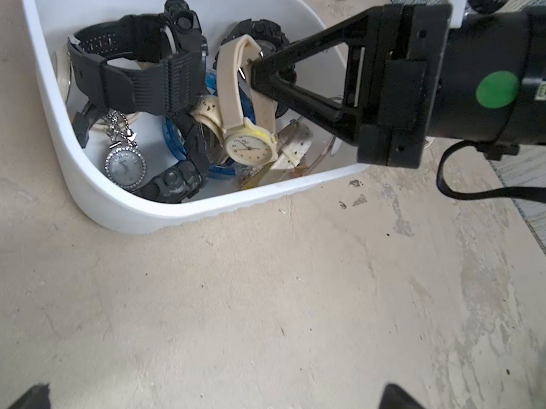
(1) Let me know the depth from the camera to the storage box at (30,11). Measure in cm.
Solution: 14.6
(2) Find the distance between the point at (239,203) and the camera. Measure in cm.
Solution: 18.2
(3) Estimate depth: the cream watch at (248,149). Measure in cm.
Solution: 22.0
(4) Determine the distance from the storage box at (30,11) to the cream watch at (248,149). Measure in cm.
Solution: 13.3
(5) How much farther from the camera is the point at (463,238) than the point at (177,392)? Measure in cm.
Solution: 26.9
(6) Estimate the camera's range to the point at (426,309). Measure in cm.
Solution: 35.8
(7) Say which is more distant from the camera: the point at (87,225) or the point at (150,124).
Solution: point at (150,124)
